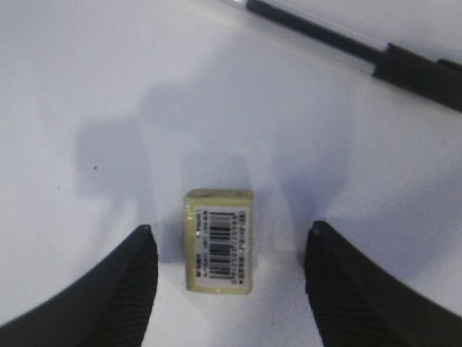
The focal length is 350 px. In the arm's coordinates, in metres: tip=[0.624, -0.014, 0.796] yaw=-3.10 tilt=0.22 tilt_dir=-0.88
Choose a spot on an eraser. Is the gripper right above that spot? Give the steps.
Eraser: at (219, 249)
Where the gripper would land: (228, 234)
Error right in the picture: about -0.003 m
Error up in the picture: about 0.000 m
Picture right, in the arm's axes = (cos(yaw), sin(yaw)) = (cos(-3.10), sin(-3.10)) = (-0.999, -0.042)
Picture up, in the arm's axes = (-sin(yaw), cos(yaw)) = (0.042, -0.999)
Move = error right * picture right + error up * picture up = -0.003 * (-0.999, -0.042) + 0.000 * (0.042, -0.999) = (0.003, 0.000) m
New position = tip + move = (0.624, -0.014) + (0.003, 0.000) = (0.627, -0.014) m
Distance to move = sqrt(0.003^2 + 0.000^2) = 0.003 m
Lined up (within 0.02 m)? 0.003 < 0.02, so yes
